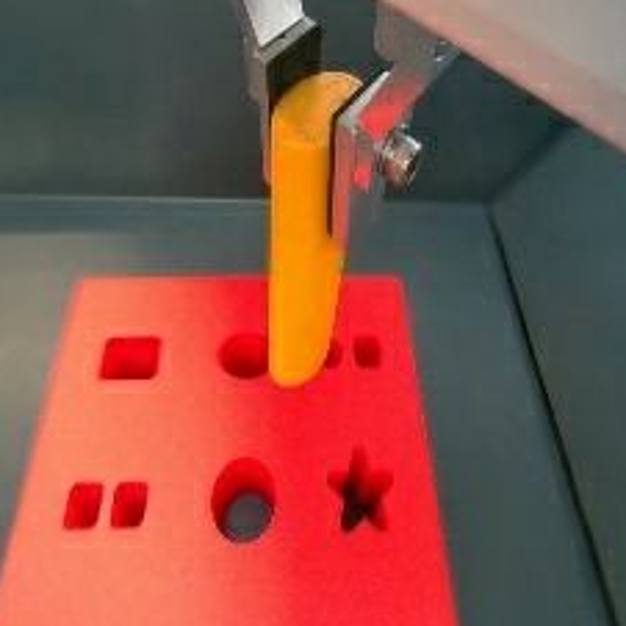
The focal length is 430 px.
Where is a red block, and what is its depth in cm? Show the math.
Pixel: (164, 450)
Opposite edges: (31, 458), (427, 458)
Apparent size = 427 − 31 = 396 px
Real size ≈ 22.6 cm
Depth = focal length × real size / apparent size = 430 × 22.6 / 396 = 24.5 cm
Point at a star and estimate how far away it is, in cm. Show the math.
Pixel: (361, 488)
Opposite edges: (333, 488), (389, 488)
Apparent size = 389 − 333 = 56 px
Real size ≈ 3.3 cm
Depth = focal length × real size / apparent size = 430 × 3.3 / 56 = 25.3 cm
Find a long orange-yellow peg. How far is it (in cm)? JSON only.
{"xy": [306, 264], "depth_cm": 14.9}
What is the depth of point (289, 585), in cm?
21.7
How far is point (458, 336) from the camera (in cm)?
34.9
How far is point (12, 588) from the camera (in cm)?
21.2
